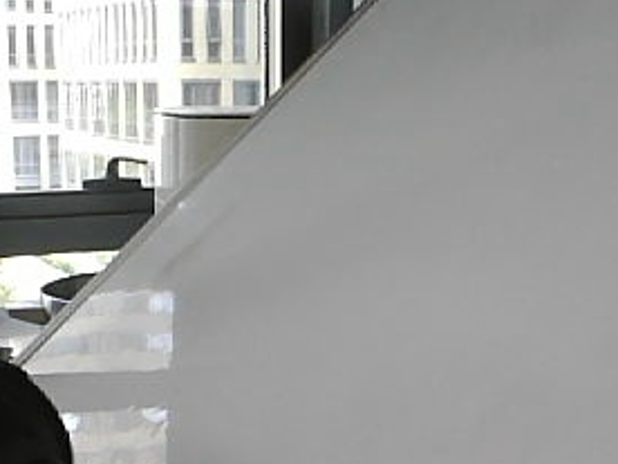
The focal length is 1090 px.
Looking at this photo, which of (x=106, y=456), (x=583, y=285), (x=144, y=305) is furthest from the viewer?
(x=144, y=305)

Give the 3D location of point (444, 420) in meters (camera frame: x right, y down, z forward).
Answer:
(0.067, 0.093, 0.538)

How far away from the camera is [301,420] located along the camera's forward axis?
62.3cm

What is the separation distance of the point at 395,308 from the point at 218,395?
14.1 centimetres

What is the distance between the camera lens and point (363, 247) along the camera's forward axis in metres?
0.727

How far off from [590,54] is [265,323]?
275 mm

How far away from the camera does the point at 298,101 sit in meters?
1.040

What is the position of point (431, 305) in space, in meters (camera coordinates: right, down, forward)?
(0.069, 0.042, 0.620)

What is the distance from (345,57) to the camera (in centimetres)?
104.5

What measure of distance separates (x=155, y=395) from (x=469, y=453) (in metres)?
0.314

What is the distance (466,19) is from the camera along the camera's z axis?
0.909 metres

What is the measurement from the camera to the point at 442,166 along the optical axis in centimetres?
73.7

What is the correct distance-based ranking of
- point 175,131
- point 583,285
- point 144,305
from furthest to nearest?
point 175,131, point 144,305, point 583,285

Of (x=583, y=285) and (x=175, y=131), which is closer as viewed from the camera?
(x=583, y=285)

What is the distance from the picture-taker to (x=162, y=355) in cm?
80.6

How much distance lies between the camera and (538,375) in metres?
0.517

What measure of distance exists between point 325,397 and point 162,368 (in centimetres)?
20.3

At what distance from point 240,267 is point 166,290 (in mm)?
95

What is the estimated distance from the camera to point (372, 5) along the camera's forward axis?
110.1cm

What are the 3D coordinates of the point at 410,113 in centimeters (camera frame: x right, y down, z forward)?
(7.7, -9.0, 83.6)

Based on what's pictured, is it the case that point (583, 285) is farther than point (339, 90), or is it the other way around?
point (339, 90)

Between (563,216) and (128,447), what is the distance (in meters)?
0.329

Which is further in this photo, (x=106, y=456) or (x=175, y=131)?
(x=175, y=131)
